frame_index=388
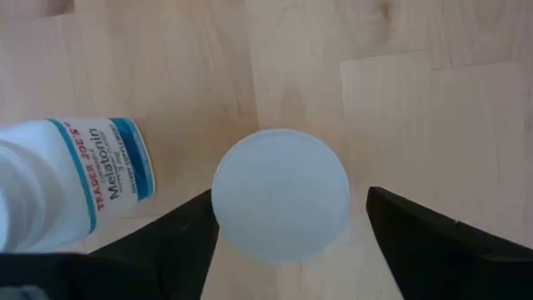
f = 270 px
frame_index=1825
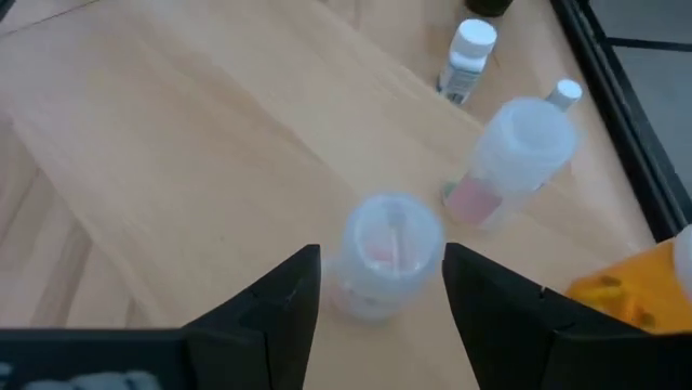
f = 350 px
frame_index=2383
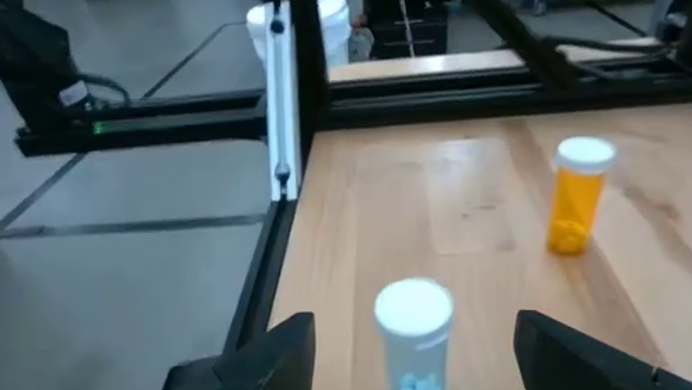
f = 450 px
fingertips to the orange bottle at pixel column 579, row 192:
right 9.5 cm, up 0.3 cm, forward 12.8 cm
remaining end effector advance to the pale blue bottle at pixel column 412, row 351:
3.5 cm
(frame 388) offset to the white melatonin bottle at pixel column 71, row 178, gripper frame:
left 8.2 cm, up 1.2 cm, back 0.9 cm
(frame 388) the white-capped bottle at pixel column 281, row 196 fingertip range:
2.5 cm
